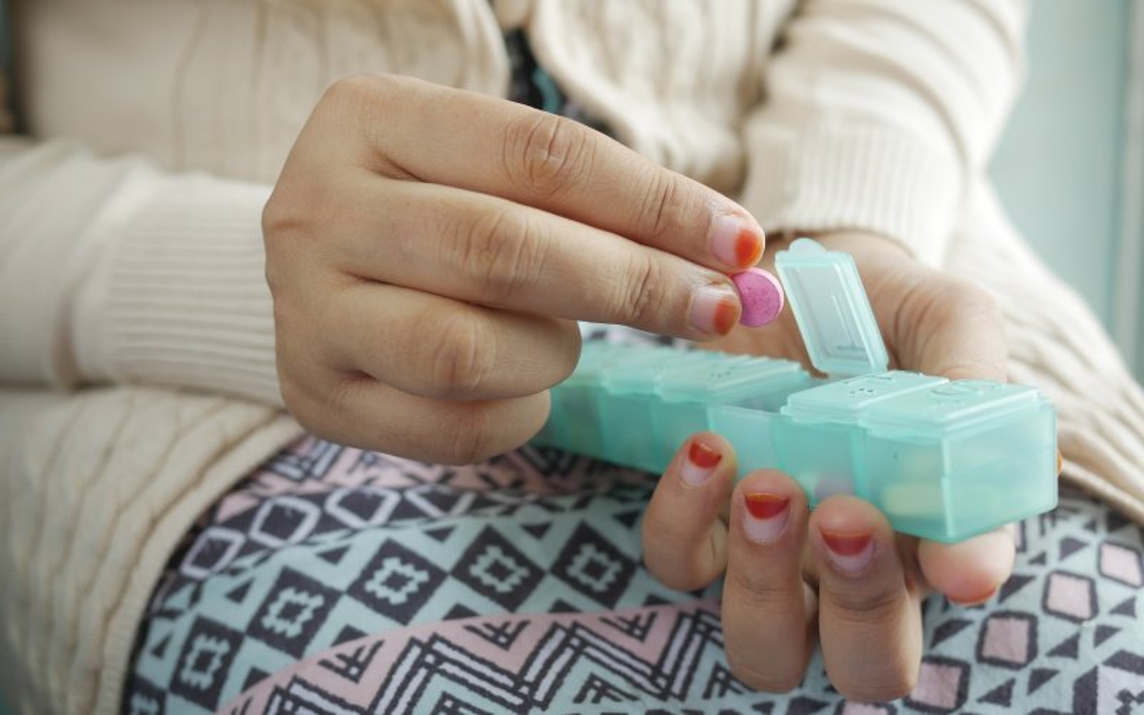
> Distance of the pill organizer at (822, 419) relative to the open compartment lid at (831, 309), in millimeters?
About 32 millimeters, straight-line.
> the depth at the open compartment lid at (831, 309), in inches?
Its depth is about 10.6 inches.
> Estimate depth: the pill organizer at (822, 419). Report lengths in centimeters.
Approximately 24.5 centimeters.
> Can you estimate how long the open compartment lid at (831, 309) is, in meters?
About 0.029 meters, I think.
